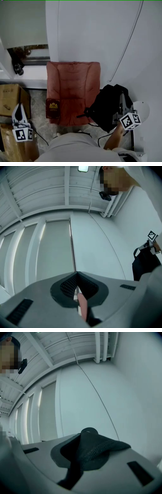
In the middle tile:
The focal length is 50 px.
1. The point at (32,258) is how far from the point at (71,211) (cm)? Just the number.
166.7
2. depth check: the point at (107,244) beyond the point at (114,258)?
yes
3. Tell me the distance from the viewpoint to the point at (71,211). (Unit: cm) Just the number.
132.8
4. Say which is nearer to the lens: the point at (32,258) or the point at (108,230).
point at (32,258)
